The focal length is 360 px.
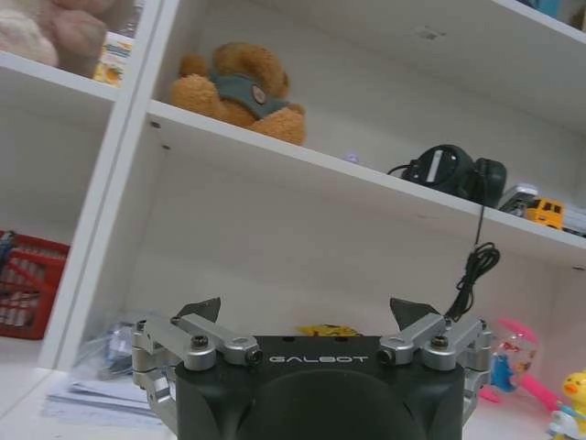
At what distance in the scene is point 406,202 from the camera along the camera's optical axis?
1.916ft

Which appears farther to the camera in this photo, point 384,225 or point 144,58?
point 384,225

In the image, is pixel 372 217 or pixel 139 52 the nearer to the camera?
pixel 139 52

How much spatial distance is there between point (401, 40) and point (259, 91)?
0.331 meters

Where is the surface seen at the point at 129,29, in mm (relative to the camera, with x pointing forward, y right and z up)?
(535, -240, 292)

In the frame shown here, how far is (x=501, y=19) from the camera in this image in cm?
59.8

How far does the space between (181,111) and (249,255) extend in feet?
1.081

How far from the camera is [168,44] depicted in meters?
0.467

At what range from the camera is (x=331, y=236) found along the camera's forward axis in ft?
2.437

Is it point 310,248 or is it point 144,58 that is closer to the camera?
point 144,58

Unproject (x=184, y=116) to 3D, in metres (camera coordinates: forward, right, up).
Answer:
(0.453, -0.132, 0.135)

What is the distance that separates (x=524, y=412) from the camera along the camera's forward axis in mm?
714

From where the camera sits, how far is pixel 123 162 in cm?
43.7

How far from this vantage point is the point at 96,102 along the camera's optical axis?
45.8 centimetres

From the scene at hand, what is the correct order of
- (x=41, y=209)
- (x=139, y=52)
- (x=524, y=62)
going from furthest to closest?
(x=524, y=62), (x=41, y=209), (x=139, y=52)

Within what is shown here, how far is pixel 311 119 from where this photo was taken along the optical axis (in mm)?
739

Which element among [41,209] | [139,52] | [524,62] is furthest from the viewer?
[524,62]

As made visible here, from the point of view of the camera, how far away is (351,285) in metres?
0.750

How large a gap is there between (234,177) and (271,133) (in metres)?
0.201

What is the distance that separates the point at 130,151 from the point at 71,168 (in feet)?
0.915

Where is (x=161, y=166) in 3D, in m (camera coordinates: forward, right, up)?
(0.663, -0.236, 0.105)

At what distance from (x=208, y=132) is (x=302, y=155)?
12.8cm

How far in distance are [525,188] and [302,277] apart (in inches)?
17.43
